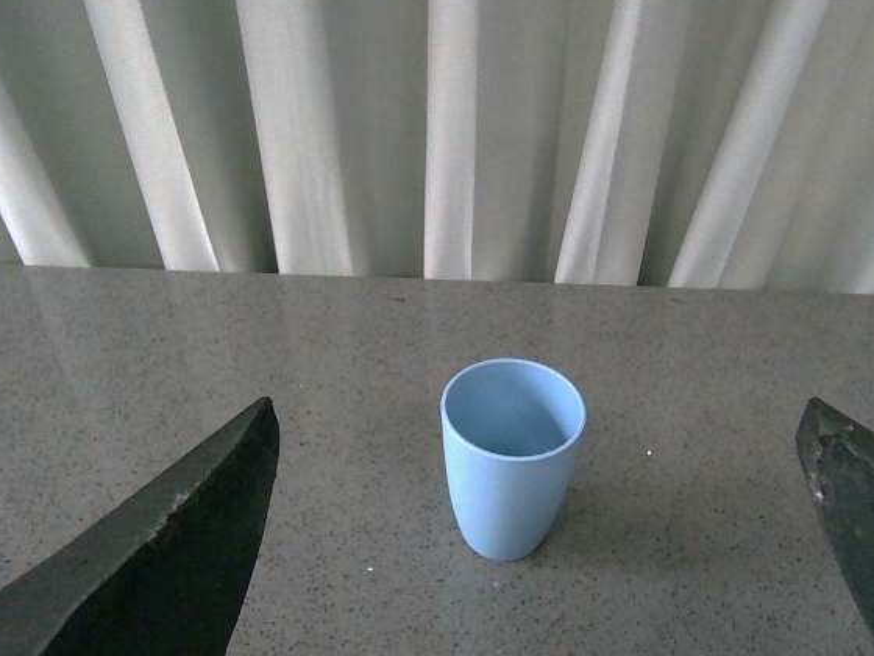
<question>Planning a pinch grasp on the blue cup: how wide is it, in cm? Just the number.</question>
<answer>6.8</answer>
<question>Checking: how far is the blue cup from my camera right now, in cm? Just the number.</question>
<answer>39.0</answer>
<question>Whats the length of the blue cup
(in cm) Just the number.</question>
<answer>11.5</answer>
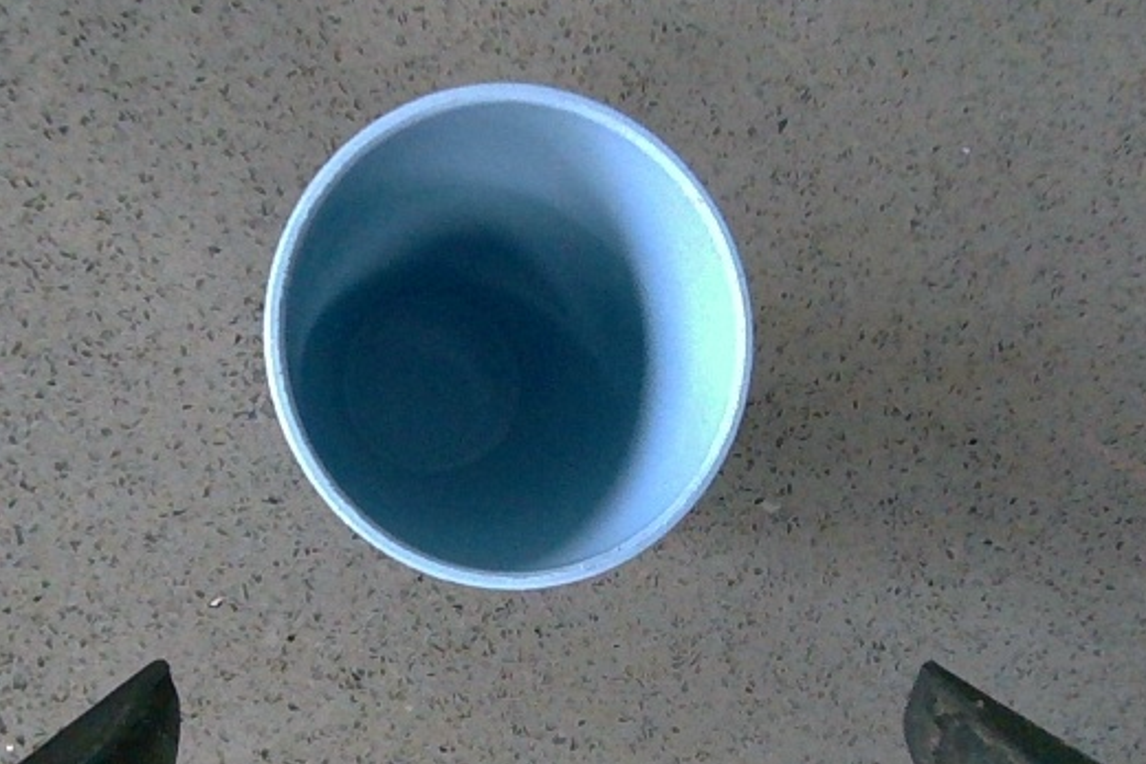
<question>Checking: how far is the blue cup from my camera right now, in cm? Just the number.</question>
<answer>24.4</answer>
